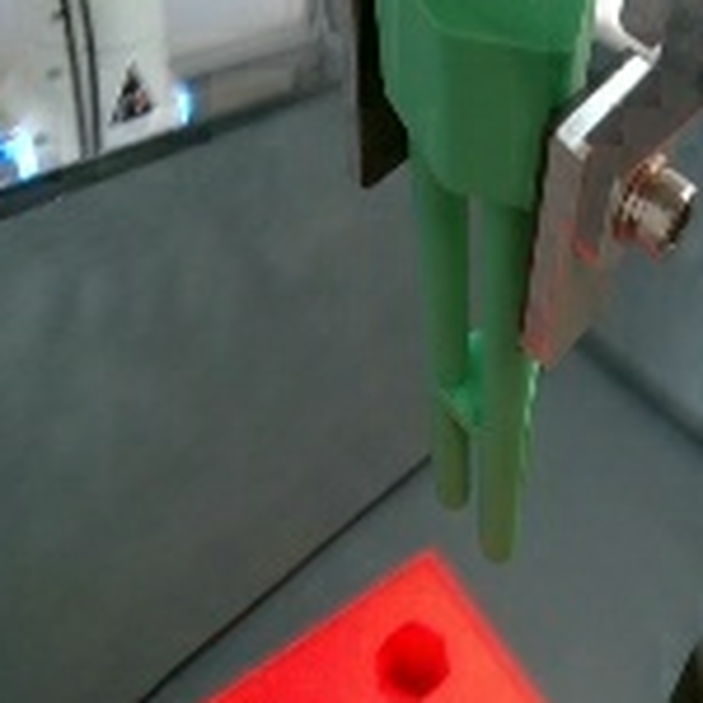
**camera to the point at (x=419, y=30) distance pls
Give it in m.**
About 0.117 m.

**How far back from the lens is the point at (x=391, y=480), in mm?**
About 519 mm.

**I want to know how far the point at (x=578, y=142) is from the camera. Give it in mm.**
About 107 mm.

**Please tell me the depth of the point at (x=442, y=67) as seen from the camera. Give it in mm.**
About 115 mm.

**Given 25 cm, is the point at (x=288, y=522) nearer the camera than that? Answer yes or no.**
No.

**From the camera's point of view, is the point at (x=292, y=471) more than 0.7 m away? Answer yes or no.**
No.

